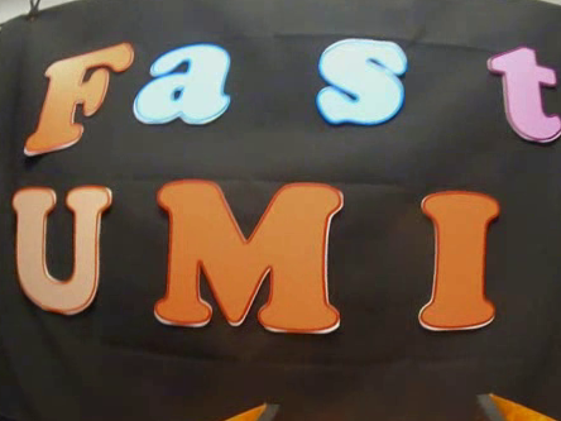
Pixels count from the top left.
Which one is closer to the lens, the spot at pixel [480, 146] or the spot at pixel [193, 20], in this image?
a: the spot at pixel [193, 20]
b: the spot at pixel [480, 146]
b: the spot at pixel [480, 146]
So how far away from us is the spot at pixel [404, 140] in this picture?
a: 81.1 cm
b: 119.9 cm
a: 81.1 cm
Checking: how far is the spot at pixel [426, 119] from my camera right now?
a: 81.6 cm
b: 316.1 cm
c: 160.6 cm
a: 81.6 cm
Tell me the distance from the viewpoint to the spot at pixel [89, 352].
a: 57.7 cm
b: 81.3 cm
b: 81.3 cm
What is the true 3D distance from the spot at pixel [89, 352] to the spot at pixel [334, 82]?
a: 89.2 cm
b: 32.5 cm
c: 53.8 cm
d: 19.6 cm
a: 89.2 cm
I'd like the distance from the camera to the spot at pixel [334, 82].
a: 121.8 cm
b: 86.5 cm
c: 61.5 cm
b: 86.5 cm
the depth at the spot at pixel [229, 52]?
a: 187.9 cm
b: 91.4 cm
b: 91.4 cm
Report the point-to-point distance between the spot at pixel [426, 119] and the spot at pixel [404, 140].
a: 13.8 cm
b: 7.9 cm
b: 7.9 cm
